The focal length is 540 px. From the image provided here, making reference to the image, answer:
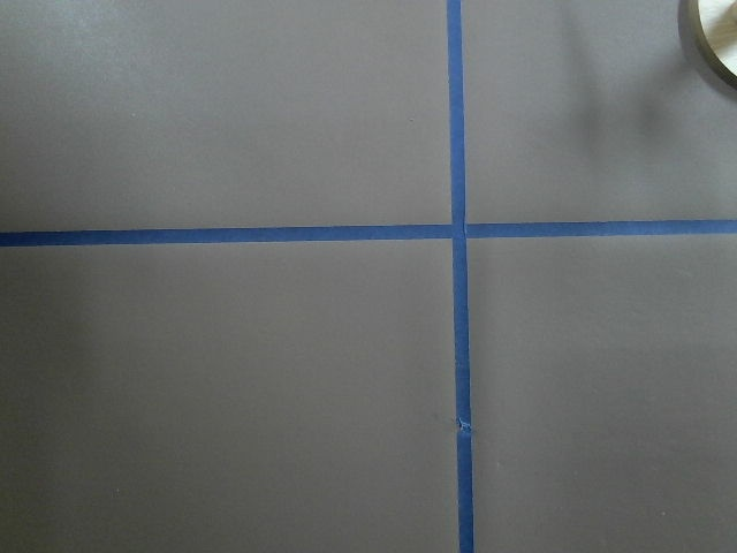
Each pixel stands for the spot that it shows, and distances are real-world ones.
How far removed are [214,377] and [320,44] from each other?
244 millimetres

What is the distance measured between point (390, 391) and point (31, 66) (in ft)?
1.122

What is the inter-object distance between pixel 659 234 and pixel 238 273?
0.954 feet

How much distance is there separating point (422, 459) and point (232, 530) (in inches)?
5.40

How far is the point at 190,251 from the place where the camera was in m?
0.371

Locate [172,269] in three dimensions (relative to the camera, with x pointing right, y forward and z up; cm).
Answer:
(-13.6, 37.1, 0.7)

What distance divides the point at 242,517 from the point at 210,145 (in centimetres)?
25.6

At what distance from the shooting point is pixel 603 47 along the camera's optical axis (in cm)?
37.5

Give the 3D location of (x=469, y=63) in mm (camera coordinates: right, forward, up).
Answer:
(70, 375, 151)

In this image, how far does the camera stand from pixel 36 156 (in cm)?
37.5

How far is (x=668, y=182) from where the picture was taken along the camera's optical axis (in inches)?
14.57

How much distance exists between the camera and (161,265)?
0.371m

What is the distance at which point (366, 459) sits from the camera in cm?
36.3

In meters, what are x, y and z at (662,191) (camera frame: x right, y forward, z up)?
(0.203, 0.370, 0.061)

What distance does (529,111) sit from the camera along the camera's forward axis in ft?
1.225

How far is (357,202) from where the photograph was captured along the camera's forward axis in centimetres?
37.2

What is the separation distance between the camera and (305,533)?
0.361 meters

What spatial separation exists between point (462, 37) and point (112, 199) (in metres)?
0.270
